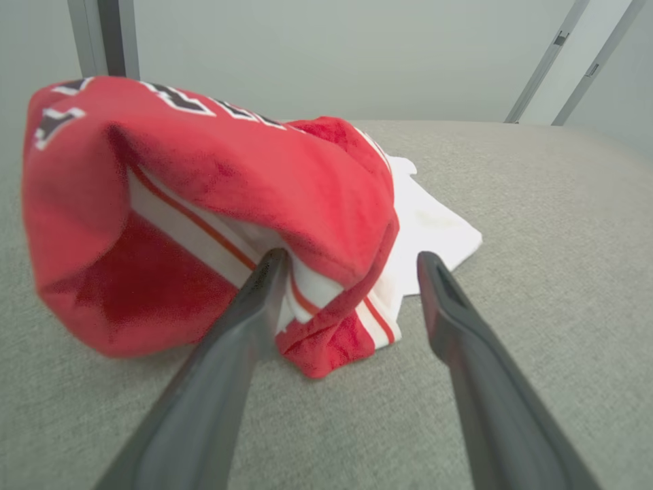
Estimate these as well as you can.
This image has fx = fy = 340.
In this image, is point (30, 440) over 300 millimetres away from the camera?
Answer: no
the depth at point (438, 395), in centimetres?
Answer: approx. 14.4 centimetres
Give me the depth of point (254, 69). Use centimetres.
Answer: approx. 58.1 centimetres
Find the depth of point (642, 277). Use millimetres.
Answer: approx. 239 millimetres
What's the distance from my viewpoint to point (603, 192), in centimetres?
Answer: approx. 35.0 centimetres
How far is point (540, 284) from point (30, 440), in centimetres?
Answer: approx. 26.7 centimetres
